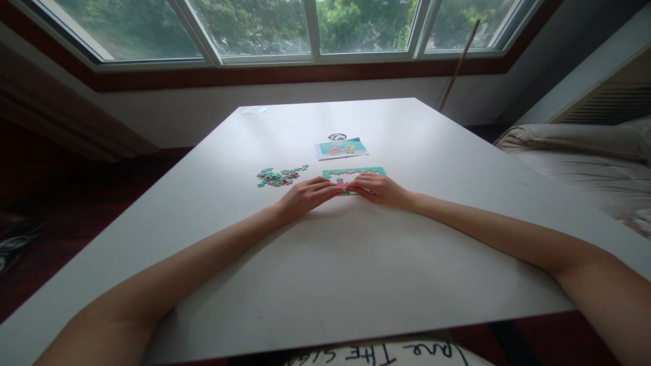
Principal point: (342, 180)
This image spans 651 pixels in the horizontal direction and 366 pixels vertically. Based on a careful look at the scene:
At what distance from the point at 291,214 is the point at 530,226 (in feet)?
1.137

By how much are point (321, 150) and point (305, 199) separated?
26.5 cm

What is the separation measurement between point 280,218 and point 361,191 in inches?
5.86

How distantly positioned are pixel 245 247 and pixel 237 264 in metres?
0.034

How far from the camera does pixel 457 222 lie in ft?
0.814

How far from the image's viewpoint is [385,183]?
27.3 cm

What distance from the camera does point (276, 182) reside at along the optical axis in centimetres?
36.5

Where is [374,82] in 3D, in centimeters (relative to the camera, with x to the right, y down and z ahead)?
(27.6, -112.0, 134.7)

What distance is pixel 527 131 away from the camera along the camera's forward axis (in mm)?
1074

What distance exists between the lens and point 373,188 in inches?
10.72

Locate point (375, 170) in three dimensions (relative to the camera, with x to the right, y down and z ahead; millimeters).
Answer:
(83, -30, 389)

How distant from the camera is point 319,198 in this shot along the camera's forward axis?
26.0cm

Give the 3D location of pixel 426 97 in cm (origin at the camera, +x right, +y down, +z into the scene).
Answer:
(77.1, -100.3, 143.5)

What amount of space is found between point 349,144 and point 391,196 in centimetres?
28.9

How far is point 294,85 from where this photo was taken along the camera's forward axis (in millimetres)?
1329

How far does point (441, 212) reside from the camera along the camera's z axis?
0.834 feet

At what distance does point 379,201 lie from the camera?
278 millimetres
